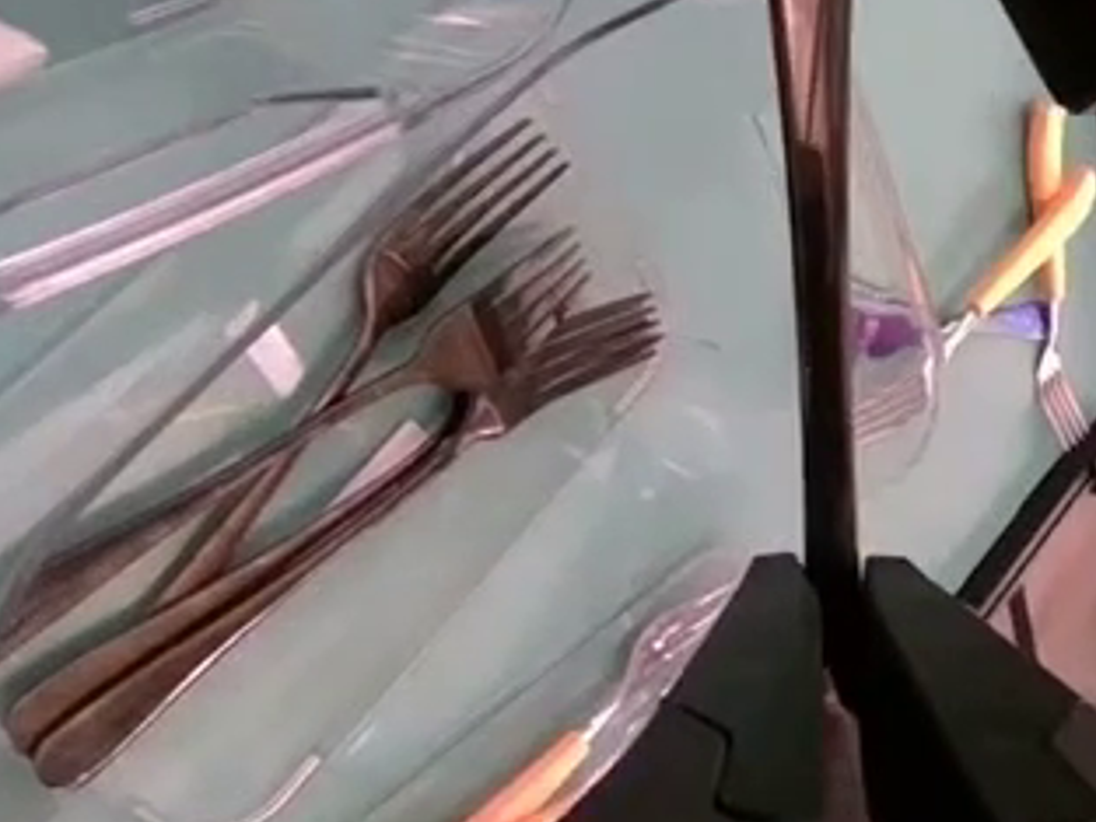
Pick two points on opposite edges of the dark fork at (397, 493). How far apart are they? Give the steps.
Actual span ≈ 22.7 cm
Edge pixels: (35, 766), (651, 304)
Span in the image = √((651 − 35)² + (766 − 304)²) = 770 px
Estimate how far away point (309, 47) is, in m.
0.289
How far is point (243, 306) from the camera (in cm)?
29.4
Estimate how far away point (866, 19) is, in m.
0.446
